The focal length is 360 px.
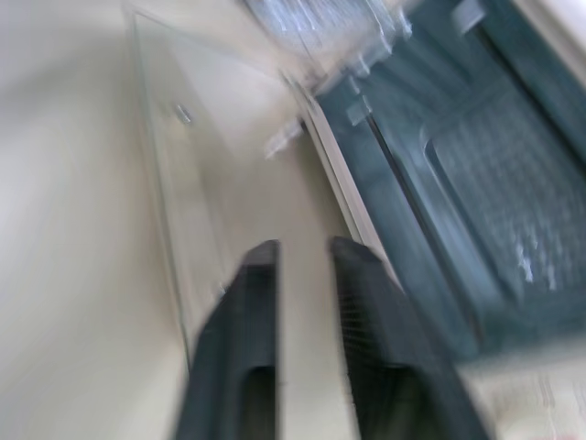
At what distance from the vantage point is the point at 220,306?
0.074 m

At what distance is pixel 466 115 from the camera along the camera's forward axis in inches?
11.74

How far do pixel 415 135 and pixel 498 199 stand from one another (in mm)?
86

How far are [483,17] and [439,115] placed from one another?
0.254ft

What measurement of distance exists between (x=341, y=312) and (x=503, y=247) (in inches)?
10.53

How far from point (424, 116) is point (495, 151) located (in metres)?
0.064

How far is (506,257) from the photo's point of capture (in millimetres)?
286

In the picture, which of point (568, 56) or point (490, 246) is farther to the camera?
point (490, 246)

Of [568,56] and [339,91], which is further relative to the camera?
[339,91]

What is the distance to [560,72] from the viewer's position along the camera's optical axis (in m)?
0.214

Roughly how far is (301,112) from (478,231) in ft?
0.577

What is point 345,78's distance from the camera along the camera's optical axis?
306 mm

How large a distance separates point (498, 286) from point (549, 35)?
0.581ft

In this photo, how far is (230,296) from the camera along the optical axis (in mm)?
74

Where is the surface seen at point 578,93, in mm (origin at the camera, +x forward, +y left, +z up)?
(212, -172, 75)

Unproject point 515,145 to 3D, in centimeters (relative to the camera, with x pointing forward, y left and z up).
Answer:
(28.0, -17.8, 5.8)

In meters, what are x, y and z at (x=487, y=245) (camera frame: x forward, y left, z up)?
(0.295, -0.164, -0.021)

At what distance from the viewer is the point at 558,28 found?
191 millimetres

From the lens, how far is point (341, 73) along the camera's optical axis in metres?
0.304

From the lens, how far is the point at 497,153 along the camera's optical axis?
0.958 feet
